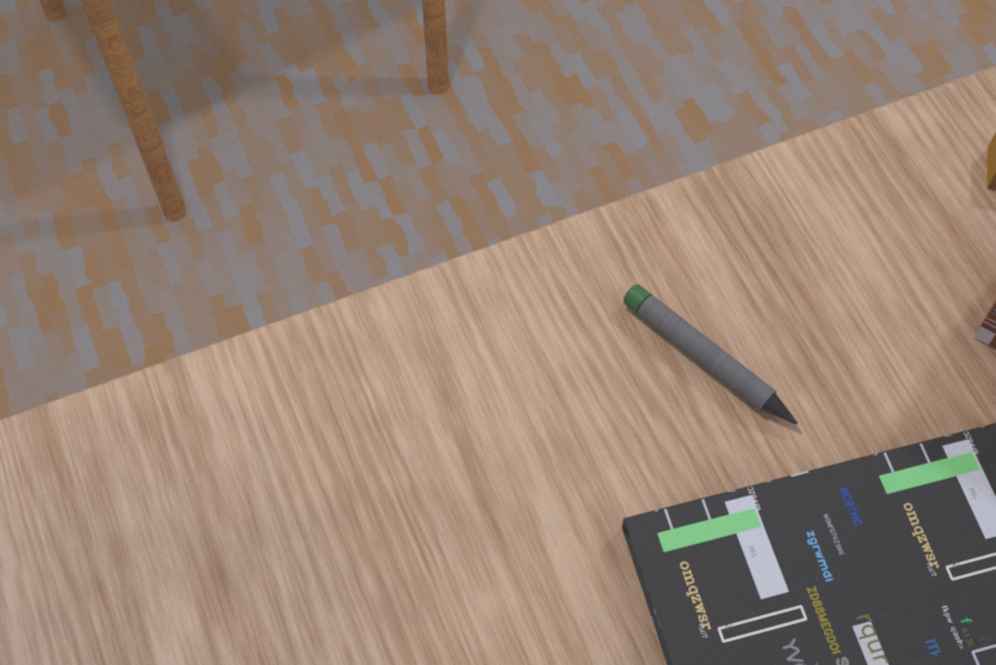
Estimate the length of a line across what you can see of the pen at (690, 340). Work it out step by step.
Real span ≈ 8.6 cm
Opposite edges: (627, 291), (797, 423)
Span in the image = √((797 - 627)² + (423 - 291)²) = 215 px
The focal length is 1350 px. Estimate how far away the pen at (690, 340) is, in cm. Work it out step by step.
Distance = focal length × real span / span in the image = 1350 × 8.6 / 215 = 54.0 cm
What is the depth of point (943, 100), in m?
0.614
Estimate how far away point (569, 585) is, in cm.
50.4
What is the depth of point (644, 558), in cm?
49.8
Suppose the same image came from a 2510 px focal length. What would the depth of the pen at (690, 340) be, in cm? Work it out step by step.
Distance = focal length × real span / span in the image = 2510 × 8.6 / 215 = 100.4 cm
